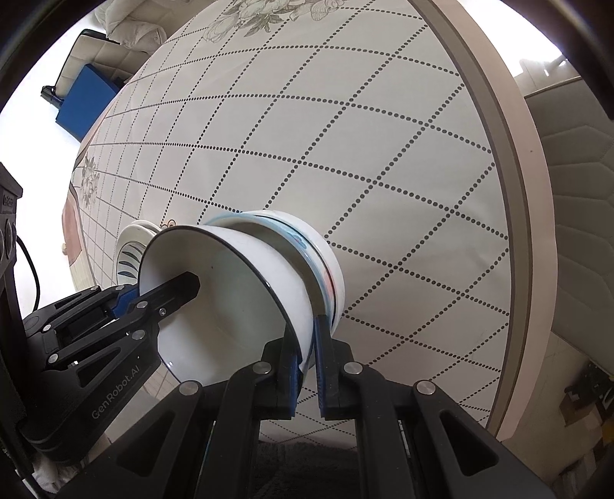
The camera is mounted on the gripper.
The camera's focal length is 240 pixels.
Am I right that the spot at (121, 352) is closer to the camera than the spot at (349, 331), or not?
Yep.
In this picture, how far from the camera is the spot at (332, 263)? (in millimeters) Tell me briefly.
142 millimetres, roughly.
The spot at (332, 263) and the spot at (106, 233): distance? (in millimeters) Tell me briefly.
Best guess: 471 millimetres.
Of the spot at (228, 294) and the spot at (212, 102), which one is farther from the camera? Answer in a sentence.
I think the spot at (212, 102).
Tell me how much more distant the spot at (106, 233) is than the spot at (220, 69). (in millimeters) Tell me briefly.
Roughly 171 millimetres farther from the camera.
How far is the spot at (349, 331) located from the spot at (121, 352)? (in millimeters) Tell me briefly.
Just about 181 millimetres.
